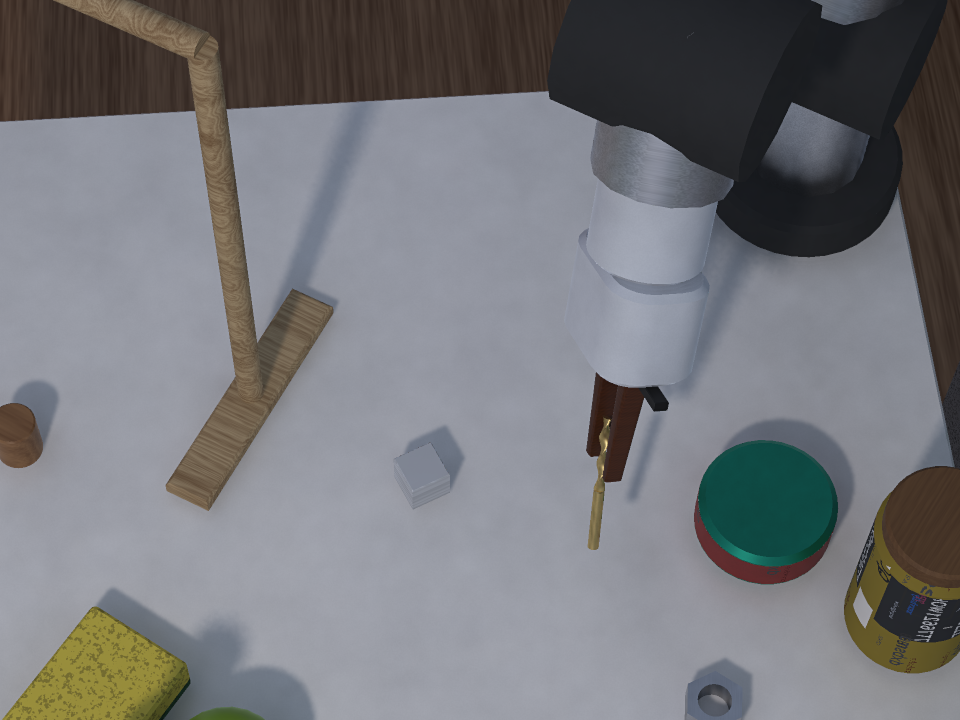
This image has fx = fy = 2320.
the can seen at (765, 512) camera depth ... 1.40 meters.
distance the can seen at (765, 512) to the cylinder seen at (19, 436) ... 0.46 meters.
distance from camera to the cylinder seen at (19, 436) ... 1.42 meters.
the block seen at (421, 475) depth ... 1.42 meters.
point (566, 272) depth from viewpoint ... 1.52 meters.
